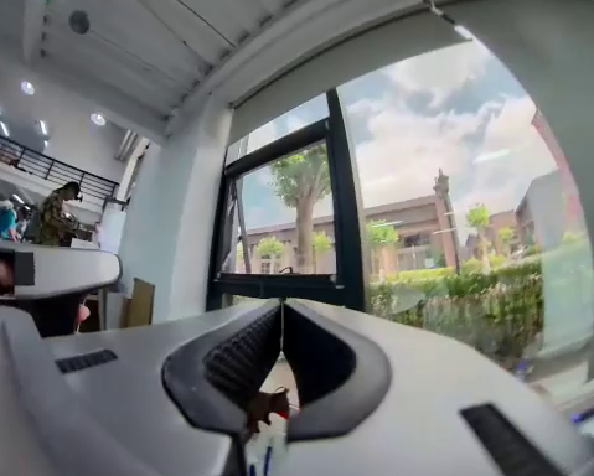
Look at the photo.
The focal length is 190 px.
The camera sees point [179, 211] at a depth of 40.9 inches.
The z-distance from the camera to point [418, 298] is 24.2 inches.
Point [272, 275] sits 35.8 inches from the camera.
